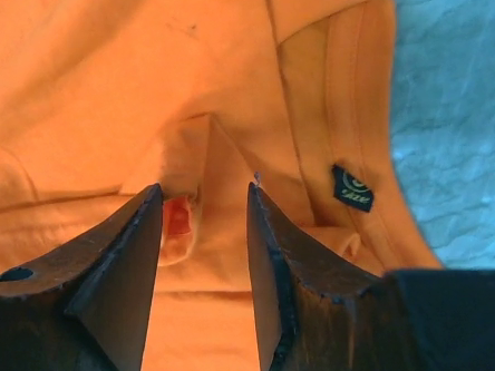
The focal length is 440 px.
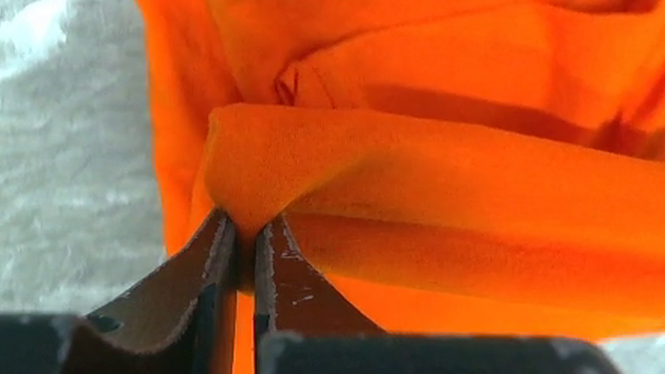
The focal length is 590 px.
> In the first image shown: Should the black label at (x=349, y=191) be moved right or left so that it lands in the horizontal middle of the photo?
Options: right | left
left
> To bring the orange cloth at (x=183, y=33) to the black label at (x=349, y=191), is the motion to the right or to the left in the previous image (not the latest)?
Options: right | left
right
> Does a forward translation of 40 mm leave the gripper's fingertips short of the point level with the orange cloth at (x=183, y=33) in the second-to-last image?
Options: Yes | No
Yes
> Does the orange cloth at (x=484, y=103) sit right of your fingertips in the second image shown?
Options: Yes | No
Yes
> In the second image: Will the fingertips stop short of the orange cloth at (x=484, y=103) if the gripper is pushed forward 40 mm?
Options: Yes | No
Yes
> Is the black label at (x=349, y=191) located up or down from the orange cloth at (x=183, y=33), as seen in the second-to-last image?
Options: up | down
down
